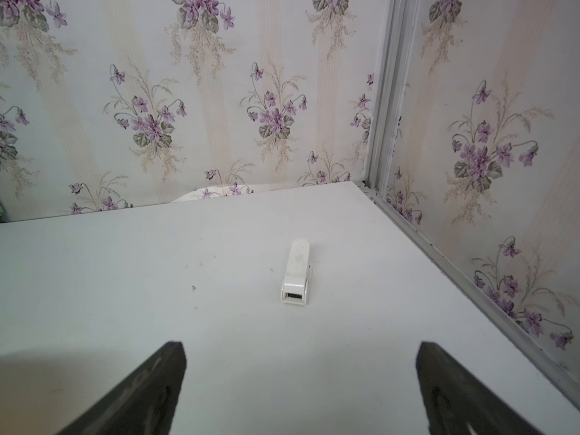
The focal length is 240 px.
Which of the surface at (52, 62) or the surface at (499, 234) is the shorter distance from the camera?
a: the surface at (499, 234) b: the surface at (52, 62)
a
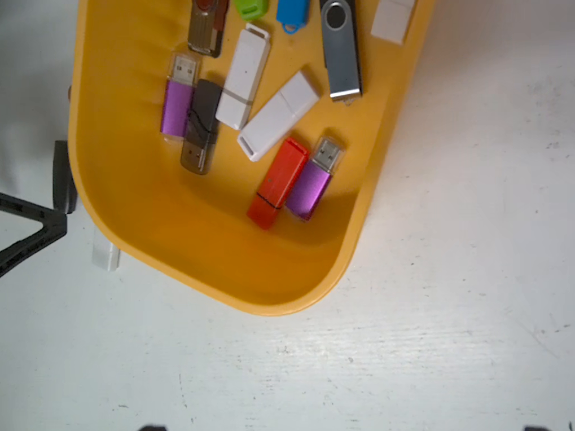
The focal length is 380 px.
Which of the surface at (381, 234) or the surface at (71, 346) is the shorter distance from the camera?
a: the surface at (381, 234) b: the surface at (71, 346)
a
